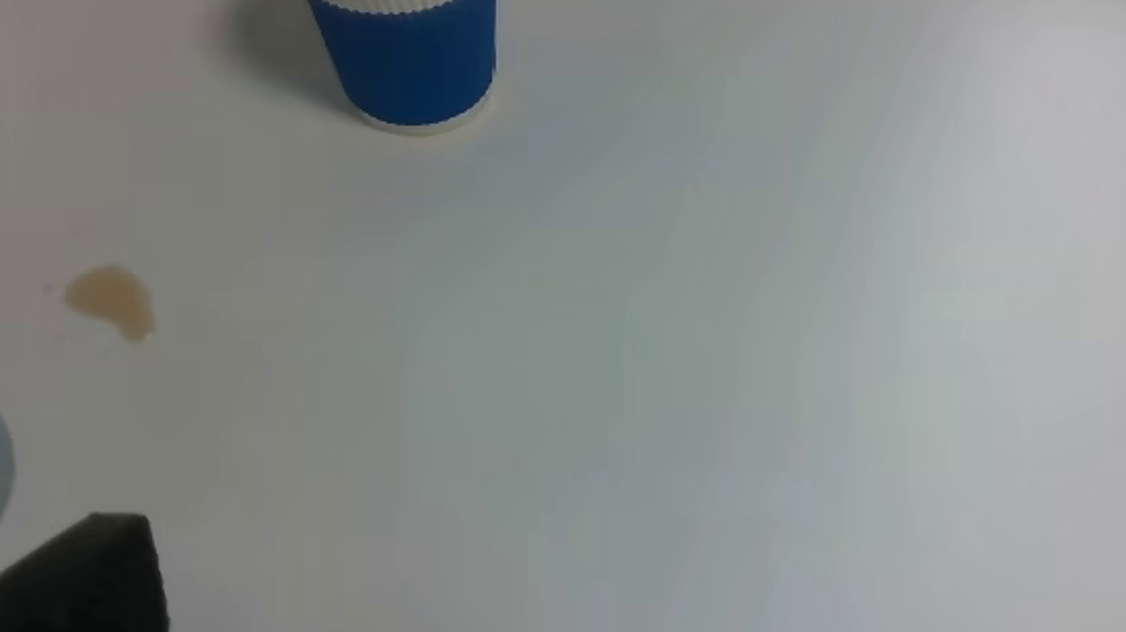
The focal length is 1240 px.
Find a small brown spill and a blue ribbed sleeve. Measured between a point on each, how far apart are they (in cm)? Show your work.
Small brown spill: pixel (110, 301), depth ≈ 41.0 cm
Blue ribbed sleeve: pixel (412, 60), depth ≈ 42.9 cm
Gap across the image ≈ 12.6 cm
Depth gap = 42.9 - 41.0 = 1.9 cm
Total distance = √(gap across the image² + depth gap²) = √(12.6² + 1.9²) = 12.7 cm
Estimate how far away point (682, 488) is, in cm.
37.2
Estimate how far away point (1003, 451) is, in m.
0.382
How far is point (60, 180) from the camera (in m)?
0.441
